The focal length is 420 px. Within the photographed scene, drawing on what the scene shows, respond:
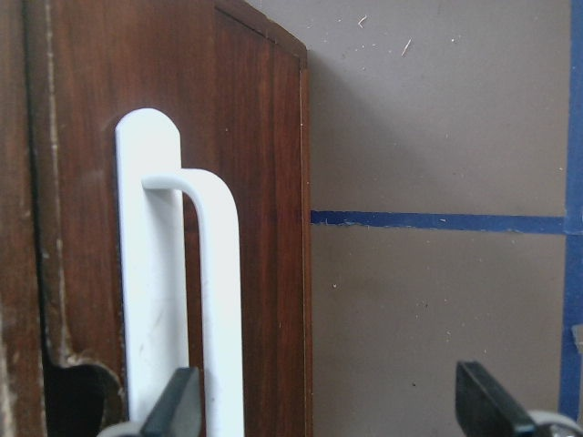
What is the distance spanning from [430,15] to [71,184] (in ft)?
0.742

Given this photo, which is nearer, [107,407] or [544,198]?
[107,407]

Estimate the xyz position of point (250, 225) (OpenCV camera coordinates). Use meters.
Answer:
(-0.022, 0.003, 0.229)

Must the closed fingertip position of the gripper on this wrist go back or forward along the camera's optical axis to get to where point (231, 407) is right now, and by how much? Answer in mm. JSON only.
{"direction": "back", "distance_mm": 22}

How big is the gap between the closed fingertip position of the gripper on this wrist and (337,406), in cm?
15.8

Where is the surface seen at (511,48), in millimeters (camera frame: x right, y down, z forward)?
(122, -96, 235)

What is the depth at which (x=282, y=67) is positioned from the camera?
0.851 feet

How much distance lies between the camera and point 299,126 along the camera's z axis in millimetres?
282

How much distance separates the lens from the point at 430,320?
265mm

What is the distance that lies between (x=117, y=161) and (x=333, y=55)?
0.624 feet

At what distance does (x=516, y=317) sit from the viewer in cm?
24.2

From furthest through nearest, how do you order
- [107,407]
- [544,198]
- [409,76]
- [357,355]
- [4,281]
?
1. [357,355]
2. [409,76]
3. [544,198]
4. [107,407]
5. [4,281]

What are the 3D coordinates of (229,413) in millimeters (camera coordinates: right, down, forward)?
(-21, 63, 138)

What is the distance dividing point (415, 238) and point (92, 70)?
20.2 cm

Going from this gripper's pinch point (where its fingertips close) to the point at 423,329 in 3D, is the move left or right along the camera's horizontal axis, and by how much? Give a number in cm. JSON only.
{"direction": "right", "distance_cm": 7.0}

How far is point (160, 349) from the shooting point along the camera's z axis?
0.498ft

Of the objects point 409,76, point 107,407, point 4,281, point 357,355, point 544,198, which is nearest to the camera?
point 4,281

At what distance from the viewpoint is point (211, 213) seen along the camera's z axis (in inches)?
5.29

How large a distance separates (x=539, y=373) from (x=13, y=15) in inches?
11.35

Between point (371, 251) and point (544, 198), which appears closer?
point (544, 198)

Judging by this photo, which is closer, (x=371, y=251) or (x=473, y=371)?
(x=473, y=371)

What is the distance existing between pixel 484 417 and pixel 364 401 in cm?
17.8

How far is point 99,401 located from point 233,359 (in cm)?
4.8

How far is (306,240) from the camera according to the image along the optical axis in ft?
0.966

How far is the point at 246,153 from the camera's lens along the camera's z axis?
22.2 centimetres

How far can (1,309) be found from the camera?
0.382ft

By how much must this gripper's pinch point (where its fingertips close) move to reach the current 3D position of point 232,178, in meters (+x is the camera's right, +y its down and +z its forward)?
(-0.042, -0.078, 0.050)
